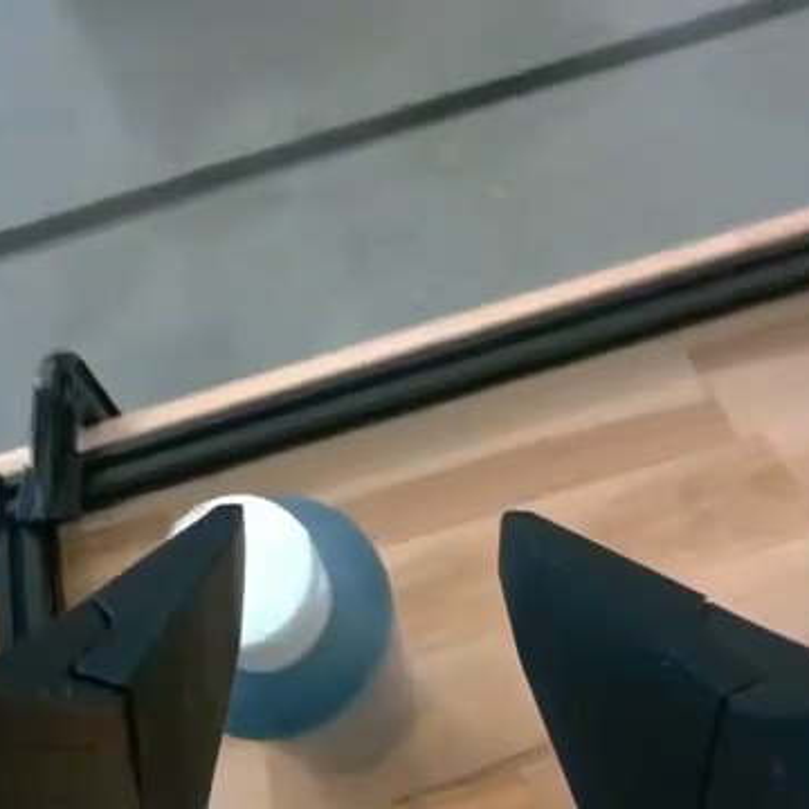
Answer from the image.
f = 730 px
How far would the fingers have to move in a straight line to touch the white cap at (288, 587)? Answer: The gap is 21 mm.
